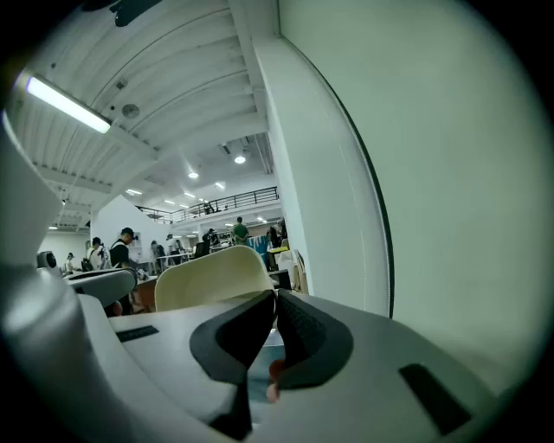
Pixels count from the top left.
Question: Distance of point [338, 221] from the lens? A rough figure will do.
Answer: 34 centimeters

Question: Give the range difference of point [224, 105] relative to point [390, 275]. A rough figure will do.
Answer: 111 centimeters

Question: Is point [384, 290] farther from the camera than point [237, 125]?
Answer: no

